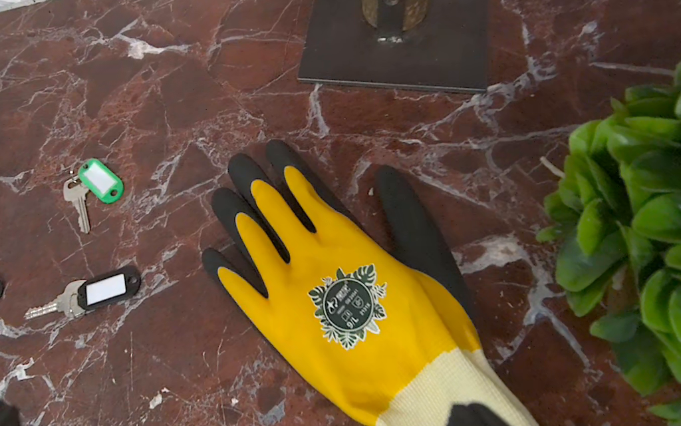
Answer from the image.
Prompt: Give me the range from the camera to the point at (632, 92). Tell me briefly.
Response: Approximately 242 mm.

Prompt: Is the point at (173, 273) nearer than 700 mm to the camera or not?
Response: Yes.

Prompt: Camera-wise, the point at (171, 10) or the point at (447, 327), which is closer? Tell me briefly.
Response: The point at (447, 327) sits closer.

Prompt: depth from camera for the point at (662, 413)
Tell me briefly.
Response: Estimated at 211 mm.

Prompt: Length of the straight line joining the point at (219, 185) and the point at (632, 92)? Tell me briefly.
Response: Best guess: 248 mm.

Prompt: How far does the point at (219, 185) lie from the point of view of this shot? Tell me briefly.
Response: 340 mm or so.

Prompt: From the camera, how far is the point at (430, 298)? Tell me briefly.
Response: Maybe 274 mm.

Prompt: How far is the point at (430, 298) from the point at (171, 10)? Tell me briefly.
Response: They're about 346 mm apart.

